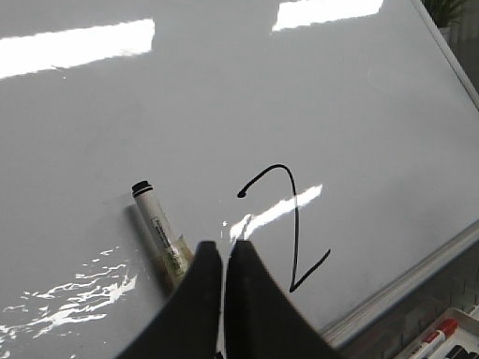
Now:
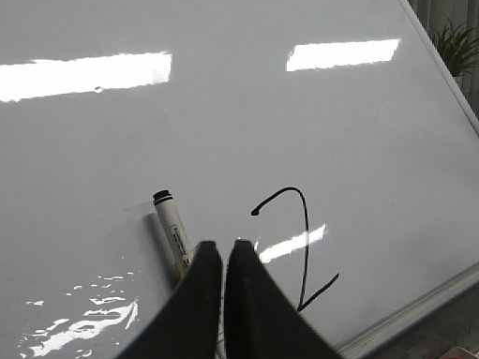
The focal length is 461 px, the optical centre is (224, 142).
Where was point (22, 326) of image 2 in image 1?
[2, 333]
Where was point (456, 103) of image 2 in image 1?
[446, 61]
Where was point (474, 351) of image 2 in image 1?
[469, 311]
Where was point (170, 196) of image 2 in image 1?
[149, 187]
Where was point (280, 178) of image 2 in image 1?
[266, 156]
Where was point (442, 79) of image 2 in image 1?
[429, 33]
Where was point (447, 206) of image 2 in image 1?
[439, 169]
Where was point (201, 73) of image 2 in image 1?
[176, 49]
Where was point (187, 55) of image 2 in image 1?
[160, 31]
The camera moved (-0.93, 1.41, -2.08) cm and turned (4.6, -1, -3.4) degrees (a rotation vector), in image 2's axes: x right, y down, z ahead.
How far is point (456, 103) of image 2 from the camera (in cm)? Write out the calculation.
Match in image 1: (446, 61)
Lens distortion: small
Without the rotation = (446, 61) rotated by (-4.6, 1, 3.4) degrees = (457, 112)
Disparity in y = 112 - 103 = 9 px, too small to triangulate
Depth: about 67.8 cm
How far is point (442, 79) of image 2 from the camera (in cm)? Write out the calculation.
Match in image 1: (429, 33)
Lens distortion: small
Without the rotation = (429, 33) rotated by (-4.6, 1, 3.4) degrees = (441, 83)
Disparity in y = 83 - 79 = 4 px, too small to triangulate
Depth: about 68.3 cm
